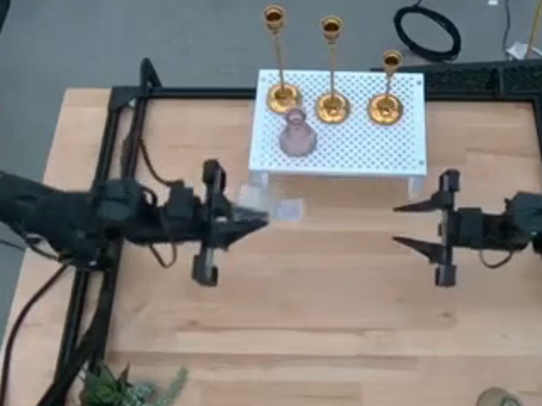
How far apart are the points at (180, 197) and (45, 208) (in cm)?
20.4
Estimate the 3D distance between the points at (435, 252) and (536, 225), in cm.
14.8
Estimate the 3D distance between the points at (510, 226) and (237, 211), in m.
0.40
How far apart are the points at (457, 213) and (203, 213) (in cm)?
38.4
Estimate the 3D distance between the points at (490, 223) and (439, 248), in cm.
9.2
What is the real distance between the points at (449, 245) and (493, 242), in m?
0.07
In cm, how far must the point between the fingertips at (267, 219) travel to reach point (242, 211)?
3.8
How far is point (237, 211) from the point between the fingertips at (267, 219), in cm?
4.5
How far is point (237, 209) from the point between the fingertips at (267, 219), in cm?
4.6
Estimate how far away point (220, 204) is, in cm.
76.4
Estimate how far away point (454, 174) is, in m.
0.84
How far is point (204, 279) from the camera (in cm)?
72.2
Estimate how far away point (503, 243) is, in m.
0.83
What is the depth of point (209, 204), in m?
0.78
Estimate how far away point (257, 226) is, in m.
0.77
